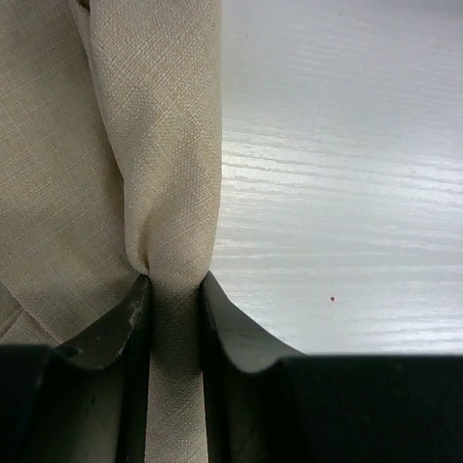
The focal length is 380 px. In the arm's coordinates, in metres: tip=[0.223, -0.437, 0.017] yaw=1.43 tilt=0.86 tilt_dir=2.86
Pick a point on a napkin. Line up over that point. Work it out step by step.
Napkin: at (164, 145)
Spot straight below the gripper: (174, 280)
Error right in the image: about -0.006 m
Error up in the image: about 0.050 m
Image right, in the arm's axes = (cos(yaw), sin(yaw)) = (cos(1.43), sin(1.43)) = (0.140, 0.990)
Image up, in the arm's axes = (-sin(yaw), cos(yaw)) = (-0.990, 0.140)
Move = error right * image right + error up * image up = -0.006 * (0.140, 0.990) + 0.050 * (-0.990, 0.140) = (-0.050, 0.001) m
Goal = tip + move = (0.223, -0.437) + (-0.050, 0.001) = (0.173, -0.436) m
Length of the move = sqrt((-0.050)^2 + 0.001^2) = 0.050 m
Lined up to begin with (within 0.02 m)? 0.050 >= 0.02, so no
